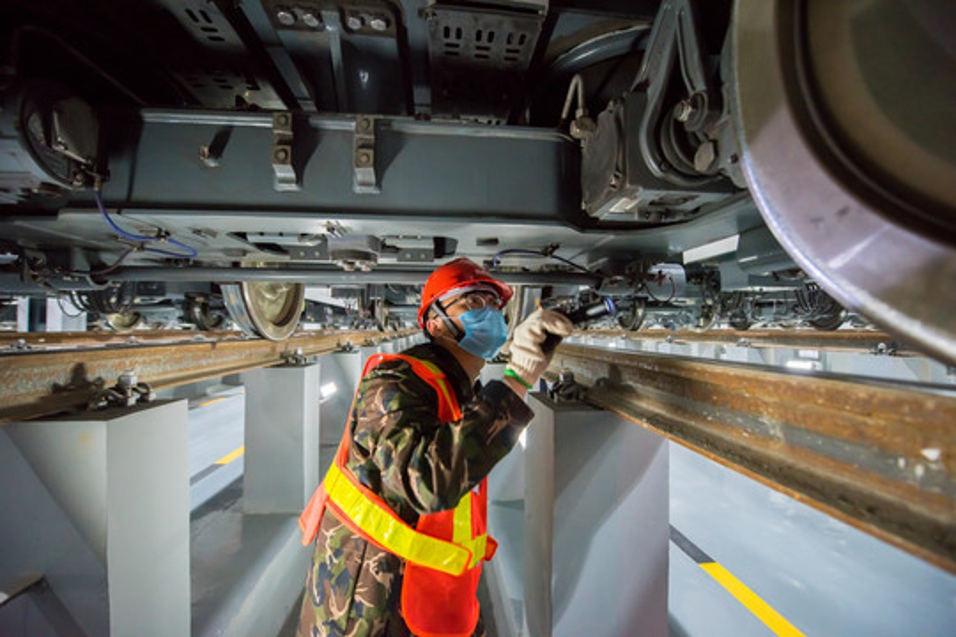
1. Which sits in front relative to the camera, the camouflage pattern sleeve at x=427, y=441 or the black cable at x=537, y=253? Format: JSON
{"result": "camouflage pattern sleeve"}
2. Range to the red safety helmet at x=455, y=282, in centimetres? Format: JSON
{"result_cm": 116}
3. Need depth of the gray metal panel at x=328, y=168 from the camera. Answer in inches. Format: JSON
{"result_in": 44}
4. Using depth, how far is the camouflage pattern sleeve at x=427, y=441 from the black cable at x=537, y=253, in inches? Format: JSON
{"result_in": 32}
